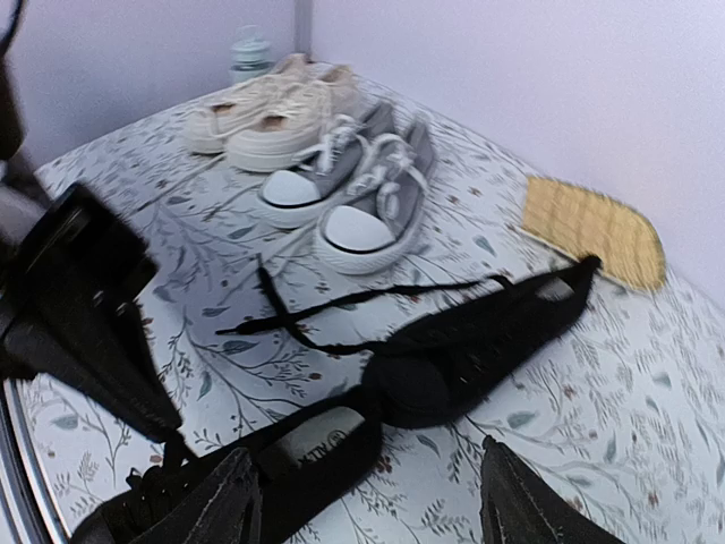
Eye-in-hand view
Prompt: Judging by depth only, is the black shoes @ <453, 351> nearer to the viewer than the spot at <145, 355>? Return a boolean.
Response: false

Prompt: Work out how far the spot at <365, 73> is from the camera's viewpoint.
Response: Approximately 28.0 in.

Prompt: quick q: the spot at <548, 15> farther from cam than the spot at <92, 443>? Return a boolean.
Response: true

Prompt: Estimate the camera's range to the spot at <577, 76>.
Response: The depth is 16.6 in.

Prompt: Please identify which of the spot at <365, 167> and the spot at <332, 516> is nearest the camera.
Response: The spot at <332, 516>, it seems.

